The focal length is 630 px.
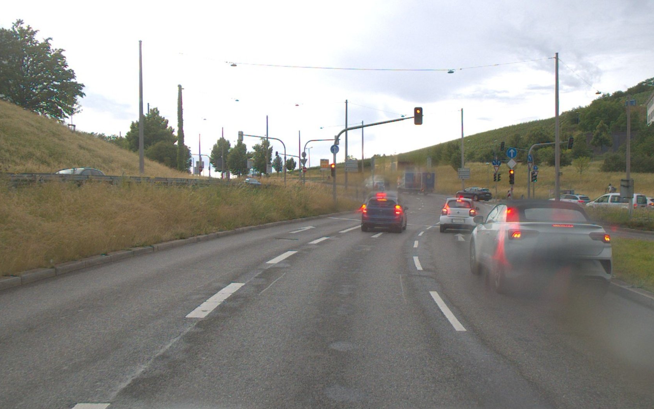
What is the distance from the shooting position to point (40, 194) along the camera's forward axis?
53.7 feet

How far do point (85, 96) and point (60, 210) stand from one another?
56.5 metres

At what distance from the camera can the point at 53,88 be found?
66980mm

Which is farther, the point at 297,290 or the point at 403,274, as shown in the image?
the point at 403,274

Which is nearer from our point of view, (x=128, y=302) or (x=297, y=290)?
(x=128, y=302)

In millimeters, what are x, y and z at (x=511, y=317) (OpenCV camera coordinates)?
(2469, 1444, 8363)

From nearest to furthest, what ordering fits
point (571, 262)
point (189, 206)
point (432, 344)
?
1. point (432, 344)
2. point (571, 262)
3. point (189, 206)

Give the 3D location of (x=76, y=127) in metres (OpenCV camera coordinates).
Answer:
(-24.00, -7.05, 60.59)

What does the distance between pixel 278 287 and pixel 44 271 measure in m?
3.96

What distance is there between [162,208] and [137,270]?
7245 millimetres

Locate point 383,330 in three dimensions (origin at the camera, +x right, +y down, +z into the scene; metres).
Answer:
(0.66, 1.40, 7.30)

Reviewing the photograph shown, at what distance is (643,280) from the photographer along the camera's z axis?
10965 millimetres

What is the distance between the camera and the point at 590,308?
8.91m

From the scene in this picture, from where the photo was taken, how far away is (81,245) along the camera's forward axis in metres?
12.7

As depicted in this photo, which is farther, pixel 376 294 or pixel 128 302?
pixel 376 294

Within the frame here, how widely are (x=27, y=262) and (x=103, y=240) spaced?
3.39m

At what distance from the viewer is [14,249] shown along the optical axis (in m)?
10.2

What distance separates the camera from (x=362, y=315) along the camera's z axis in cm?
818

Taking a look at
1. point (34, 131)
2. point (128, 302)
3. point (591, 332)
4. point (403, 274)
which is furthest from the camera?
point (34, 131)

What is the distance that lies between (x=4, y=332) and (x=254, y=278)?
506 cm

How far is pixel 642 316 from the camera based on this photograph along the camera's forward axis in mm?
8574

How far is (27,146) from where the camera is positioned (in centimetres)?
4246

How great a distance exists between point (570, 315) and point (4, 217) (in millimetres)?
9661
